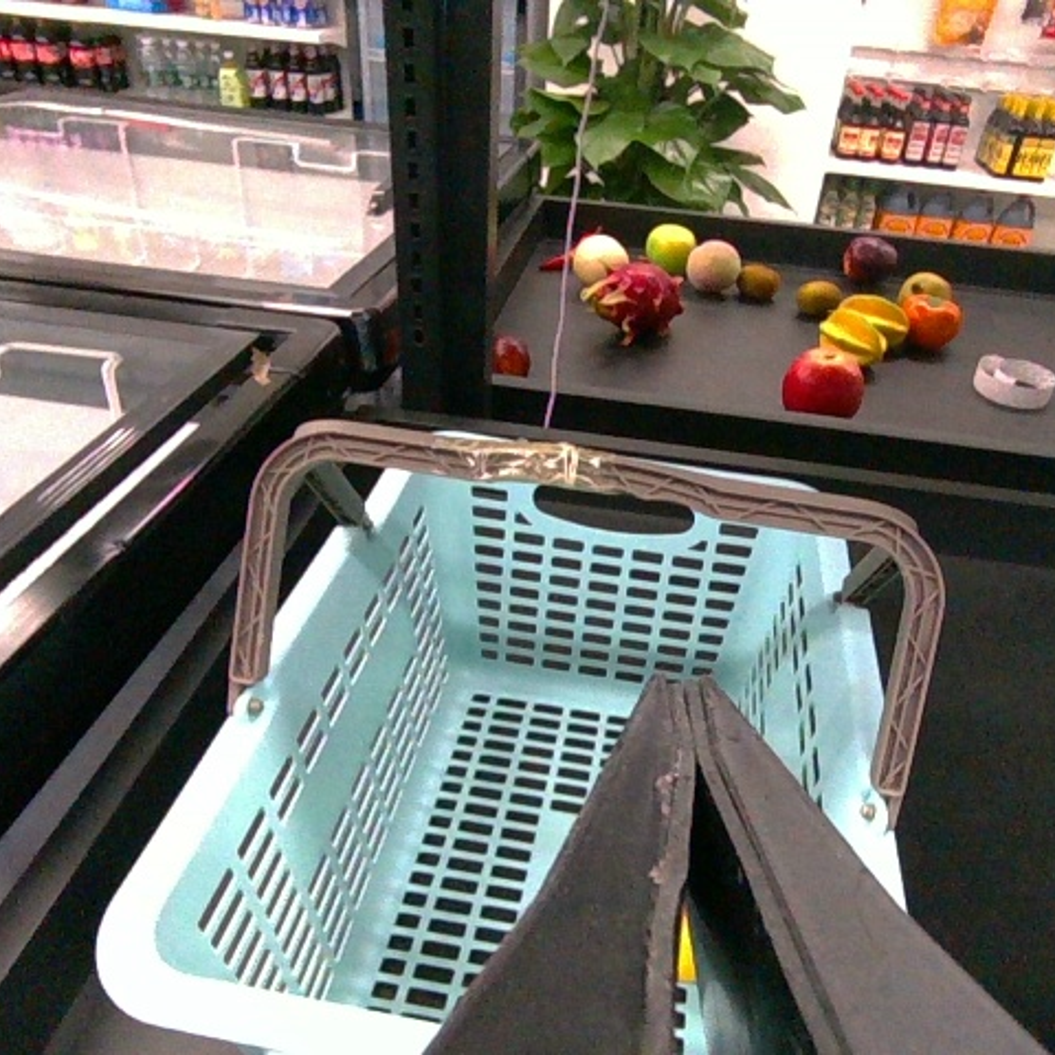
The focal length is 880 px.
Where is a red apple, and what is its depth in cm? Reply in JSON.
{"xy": [825, 383], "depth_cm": 104.9}
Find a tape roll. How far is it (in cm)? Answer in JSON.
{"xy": [1012, 383], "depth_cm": 117.1}
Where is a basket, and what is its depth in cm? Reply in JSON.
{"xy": [436, 697], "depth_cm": 63.8}
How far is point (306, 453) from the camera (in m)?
0.368
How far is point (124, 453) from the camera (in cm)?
62.8
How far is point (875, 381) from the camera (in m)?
1.198
